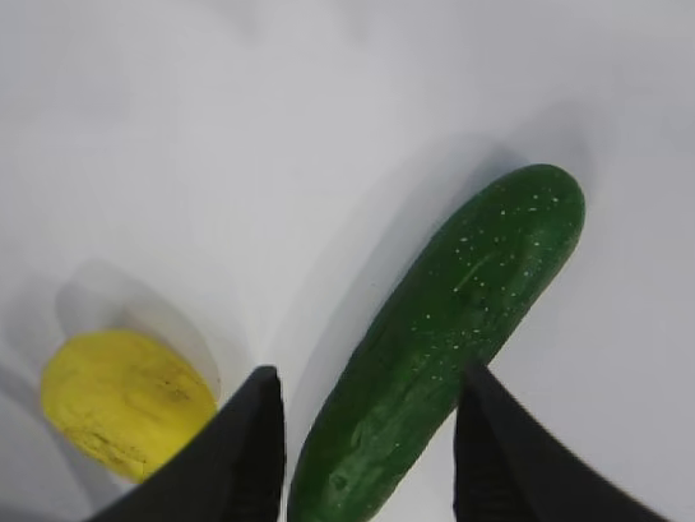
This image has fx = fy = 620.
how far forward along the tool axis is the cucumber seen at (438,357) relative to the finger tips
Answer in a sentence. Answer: Along the gripper's pointing direction, the cucumber seen at (438,357) lies ahead of the fingertips by 8.9 cm.
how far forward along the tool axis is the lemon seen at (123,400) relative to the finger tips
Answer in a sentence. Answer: Along the gripper's pointing direction, the lemon seen at (123,400) lies ahead of the fingertips by 8.9 cm.
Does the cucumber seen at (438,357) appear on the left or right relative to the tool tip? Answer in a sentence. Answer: With the gripper as reference, the cucumber seen at (438,357) sits to the right.
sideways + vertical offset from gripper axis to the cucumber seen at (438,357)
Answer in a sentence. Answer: It's 2.8 cm to the right and 4.5 cm down in the gripper's frame.
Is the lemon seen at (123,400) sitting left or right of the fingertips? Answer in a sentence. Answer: The lemon seen at (123,400) is positioned to the gripper's left.
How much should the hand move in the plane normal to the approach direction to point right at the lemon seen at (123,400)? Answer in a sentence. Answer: The gripper should go 8.5 cm to the left and 6.0 cm down.
